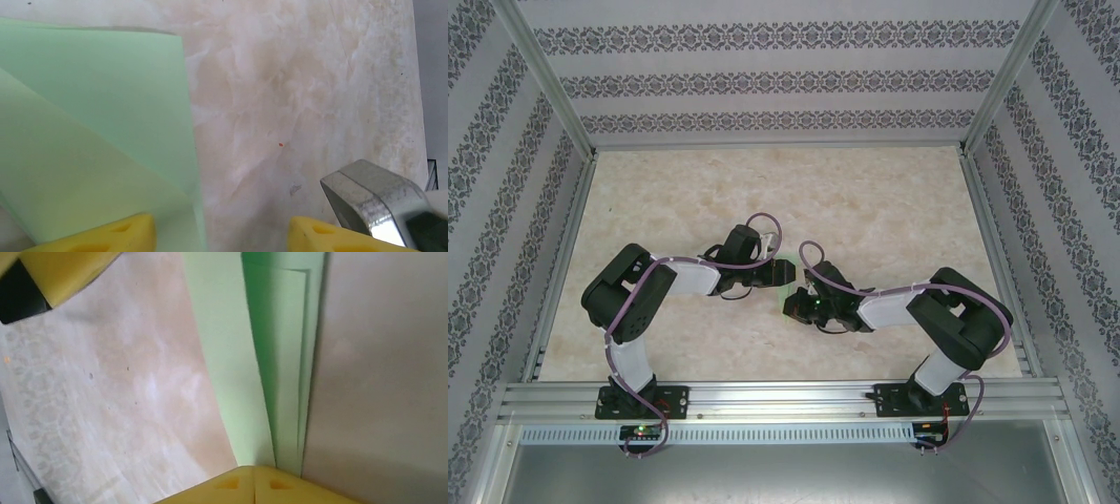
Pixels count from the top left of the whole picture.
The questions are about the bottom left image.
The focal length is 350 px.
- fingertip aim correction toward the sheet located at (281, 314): 0 in to the right, then 2 in up
